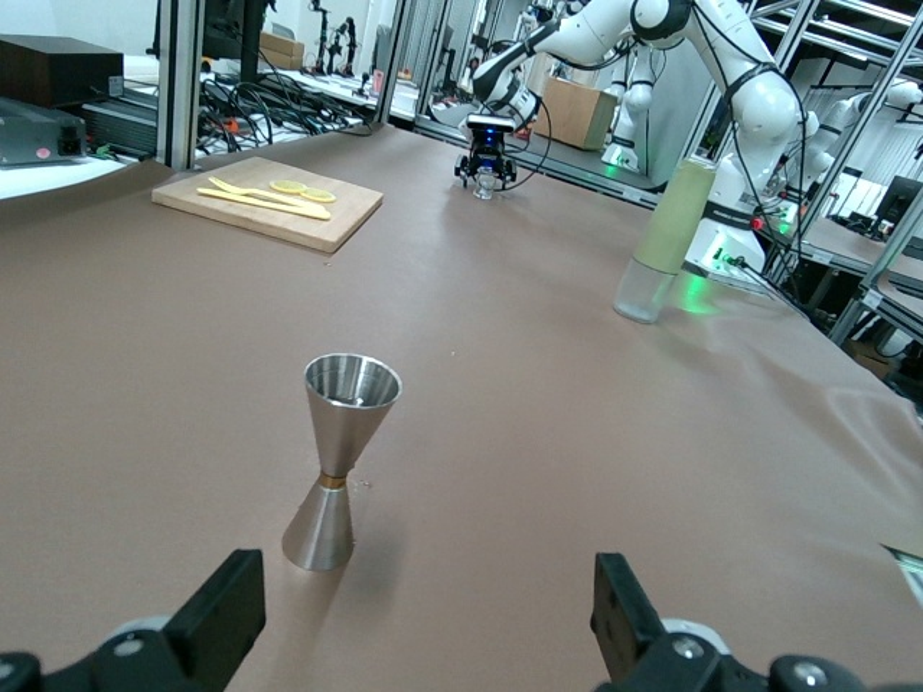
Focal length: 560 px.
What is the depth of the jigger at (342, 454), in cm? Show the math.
Physical size ≈ 12.2 cm
Endpoints: (328, 568), (356, 355)
Size in pixels = √((356 - 328)² + (568 - 355)²) = 215 px
Distance = focal length · physical size / size in pixels = 560 · 12.2 / 215 = 31.8 cm
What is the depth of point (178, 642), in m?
0.11
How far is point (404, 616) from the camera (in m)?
0.30
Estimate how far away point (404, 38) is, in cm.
184.4
